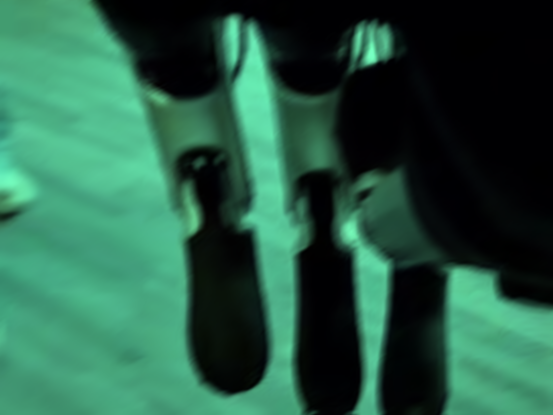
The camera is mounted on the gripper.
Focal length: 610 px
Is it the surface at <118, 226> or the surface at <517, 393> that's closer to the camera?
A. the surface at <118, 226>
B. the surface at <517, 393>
B
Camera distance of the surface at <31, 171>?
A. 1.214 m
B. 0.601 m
A
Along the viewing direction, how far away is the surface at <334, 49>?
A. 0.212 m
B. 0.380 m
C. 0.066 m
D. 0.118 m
D
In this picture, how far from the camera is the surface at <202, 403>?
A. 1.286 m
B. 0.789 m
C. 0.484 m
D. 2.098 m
B
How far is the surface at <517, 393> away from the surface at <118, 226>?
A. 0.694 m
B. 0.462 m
A
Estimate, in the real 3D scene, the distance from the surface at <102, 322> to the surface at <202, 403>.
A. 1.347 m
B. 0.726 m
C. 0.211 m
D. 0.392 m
C
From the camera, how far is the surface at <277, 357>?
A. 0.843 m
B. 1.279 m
A
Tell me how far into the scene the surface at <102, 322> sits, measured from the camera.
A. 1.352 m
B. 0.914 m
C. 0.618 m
B
